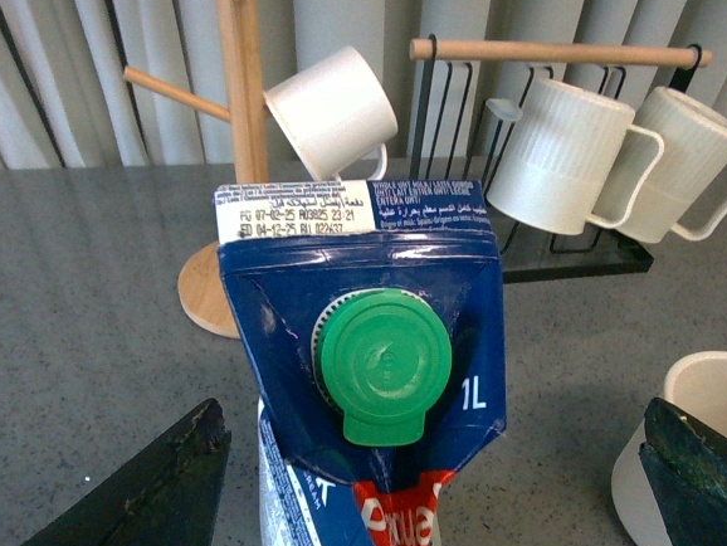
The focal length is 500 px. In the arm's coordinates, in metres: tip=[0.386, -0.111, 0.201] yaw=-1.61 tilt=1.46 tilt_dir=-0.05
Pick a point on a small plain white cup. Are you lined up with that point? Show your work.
Small plain white cup: at (703, 141)
Spot straight below the gripper: (418, 434)
Offset right in the picture ~ 0.222 m
Offset up in the picture ~ 0.282 m
Picture right, in the arm's axes = (cos(yaw), sin(yaw)) = (cos(-1.61), sin(-1.61)) = (-0.039, -0.999)
Picture up, in the arm's axes = (-sin(yaw), cos(yaw)) = (0.999, -0.039)
Move = offset right * picture right + offset up * picture up = 0.222 * (-0.039, -0.999) + 0.282 * (0.999, -0.039) = (0.273, -0.233) m
Goal = tip + move = (0.386, -0.111) + (0.273, -0.233) = (0.659, -0.344) m
Length of the move = sqrt(0.273**2 + (-0.233)**2) = 0.359 m
Lined up (within 0.02 m)? 0.359 >= 0.02, so no
